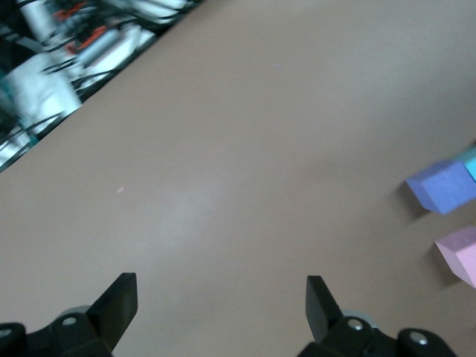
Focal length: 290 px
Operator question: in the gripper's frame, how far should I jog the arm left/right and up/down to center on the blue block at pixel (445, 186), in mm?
315 mm right / 32 mm up.
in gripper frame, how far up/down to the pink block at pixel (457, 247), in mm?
64 mm down.
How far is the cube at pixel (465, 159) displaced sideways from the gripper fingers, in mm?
341 mm right.
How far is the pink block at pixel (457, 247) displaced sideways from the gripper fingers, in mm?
346 mm right.
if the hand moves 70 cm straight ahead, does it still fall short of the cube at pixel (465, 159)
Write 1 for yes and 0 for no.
0
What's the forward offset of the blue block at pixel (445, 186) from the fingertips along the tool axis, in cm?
26.5 cm.
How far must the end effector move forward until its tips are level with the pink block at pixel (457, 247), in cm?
27.5 cm.
